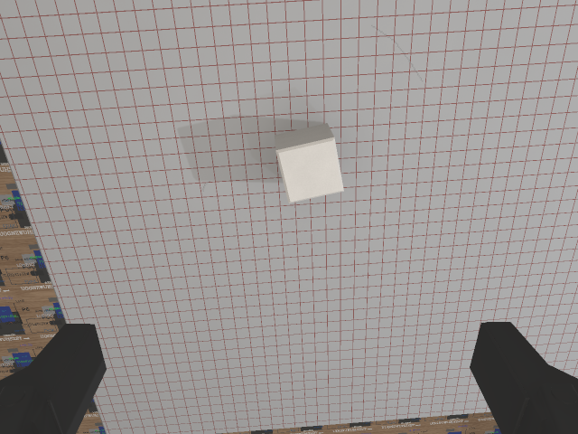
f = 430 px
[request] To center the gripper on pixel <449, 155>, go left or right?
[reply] right
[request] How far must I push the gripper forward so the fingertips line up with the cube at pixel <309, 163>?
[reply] approx. 16.1 cm
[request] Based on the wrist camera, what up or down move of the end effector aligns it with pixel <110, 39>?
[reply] up 5.7 cm
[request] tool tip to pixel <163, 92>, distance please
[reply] approx. 21.0 cm
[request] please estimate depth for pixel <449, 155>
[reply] approx. 30.1 cm
